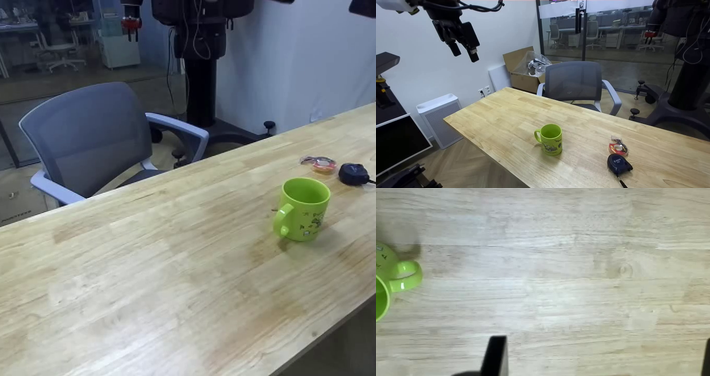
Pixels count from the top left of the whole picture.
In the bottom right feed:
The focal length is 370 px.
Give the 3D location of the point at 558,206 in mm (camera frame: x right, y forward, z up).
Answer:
(22, 537, 109)

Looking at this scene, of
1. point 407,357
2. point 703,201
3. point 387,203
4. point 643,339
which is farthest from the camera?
point 643,339

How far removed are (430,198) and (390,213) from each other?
5.9 centimetres

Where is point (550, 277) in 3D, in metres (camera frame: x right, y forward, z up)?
(0.012, 0.583, 0.007)

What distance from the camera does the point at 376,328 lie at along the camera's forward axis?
57.4 cm

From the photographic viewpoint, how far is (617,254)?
23.03 inches

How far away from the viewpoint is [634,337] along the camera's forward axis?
2.174 feet

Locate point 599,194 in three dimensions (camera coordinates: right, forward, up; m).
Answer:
(0.081, 0.539, 0.125)

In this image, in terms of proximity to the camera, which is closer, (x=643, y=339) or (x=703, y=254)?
(x=703, y=254)

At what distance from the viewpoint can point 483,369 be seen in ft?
0.412

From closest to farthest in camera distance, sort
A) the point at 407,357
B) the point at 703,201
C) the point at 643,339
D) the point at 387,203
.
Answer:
the point at 387,203
the point at 703,201
the point at 407,357
the point at 643,339

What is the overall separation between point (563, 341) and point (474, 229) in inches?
9.87

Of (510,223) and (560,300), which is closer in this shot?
(510,223)

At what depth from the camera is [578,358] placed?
0.664 meters

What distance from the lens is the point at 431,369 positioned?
62.4 cm

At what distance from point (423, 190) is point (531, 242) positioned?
0.542 ft

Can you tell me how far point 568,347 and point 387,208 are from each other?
0.367m

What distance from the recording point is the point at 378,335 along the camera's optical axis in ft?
1.903

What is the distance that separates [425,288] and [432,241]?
0.251ft

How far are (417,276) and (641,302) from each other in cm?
37.0

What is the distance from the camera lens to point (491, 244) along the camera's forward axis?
54.4 cm

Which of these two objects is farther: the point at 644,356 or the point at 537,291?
the point at 644,356

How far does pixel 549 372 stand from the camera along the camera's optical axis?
0.668m
